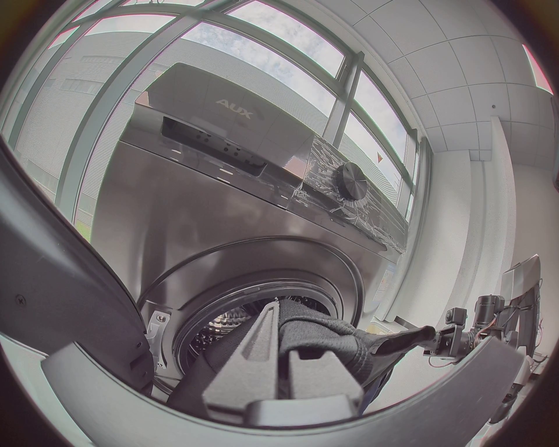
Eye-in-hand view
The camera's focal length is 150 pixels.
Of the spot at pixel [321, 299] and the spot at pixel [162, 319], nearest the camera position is the spot at pixel [162, 319].
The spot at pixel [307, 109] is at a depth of 101.2 cm.
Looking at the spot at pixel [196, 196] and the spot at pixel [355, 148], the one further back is the spot at pixel [355, 148].
